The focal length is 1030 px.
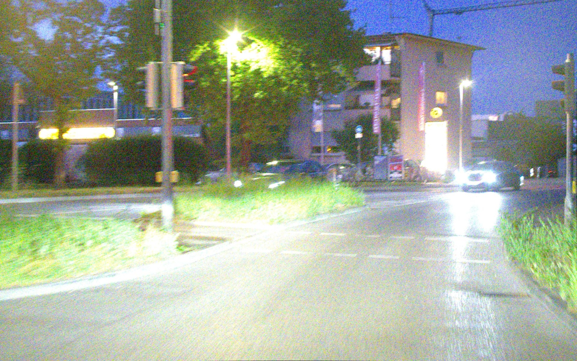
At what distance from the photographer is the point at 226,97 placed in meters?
42.3

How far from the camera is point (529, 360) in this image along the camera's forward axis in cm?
789

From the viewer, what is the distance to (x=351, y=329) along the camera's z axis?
9.10 meters

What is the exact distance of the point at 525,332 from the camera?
921 cm

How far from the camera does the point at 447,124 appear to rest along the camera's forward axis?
62.4m

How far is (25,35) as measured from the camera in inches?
1221

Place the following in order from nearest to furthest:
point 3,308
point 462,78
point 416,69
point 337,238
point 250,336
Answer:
point 250,336, point 3,308, point 337,238, point 416,69, point 462,78

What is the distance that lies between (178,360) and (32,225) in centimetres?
610

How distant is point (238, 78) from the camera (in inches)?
1622

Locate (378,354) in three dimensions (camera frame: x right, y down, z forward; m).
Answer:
(0.71, 1.37, 7.96)

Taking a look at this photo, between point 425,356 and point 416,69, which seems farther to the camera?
point 416,69

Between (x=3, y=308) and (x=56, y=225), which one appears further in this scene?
(x=56, y=225)

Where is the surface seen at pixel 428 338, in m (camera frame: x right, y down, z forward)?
(1.21, 1.37, 8.79)

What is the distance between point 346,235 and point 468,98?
5998 centimetres

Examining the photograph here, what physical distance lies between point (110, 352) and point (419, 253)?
9.13 meters

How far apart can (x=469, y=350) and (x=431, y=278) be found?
4.80 meters

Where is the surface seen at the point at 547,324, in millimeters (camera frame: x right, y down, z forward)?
(2487, 1391, 9805)

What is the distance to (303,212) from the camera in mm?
22801

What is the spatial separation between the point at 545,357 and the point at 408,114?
6285cm

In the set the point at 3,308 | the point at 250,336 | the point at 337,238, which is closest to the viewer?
the point at 250,336

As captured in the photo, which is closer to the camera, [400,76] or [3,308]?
[3,308]

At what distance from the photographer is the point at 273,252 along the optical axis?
613 inches

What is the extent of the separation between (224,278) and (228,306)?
7.50 feet
